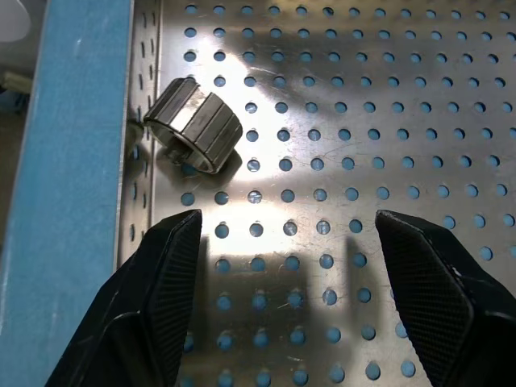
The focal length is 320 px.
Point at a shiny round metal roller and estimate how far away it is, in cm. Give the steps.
Pixel: (197, 129)
Endpoints: (157, 101), (229, 154)
Size in the image = √((229 − 157)² + (154 − 101)²) = 89 px
True size ≈ 3.2 cm
Depth = focal length × true size / size in the image = 320 × 3.2 / 89 = 11.5 cm
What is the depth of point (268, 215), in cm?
13.5
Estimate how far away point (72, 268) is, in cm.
10.2
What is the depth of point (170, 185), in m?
0.133
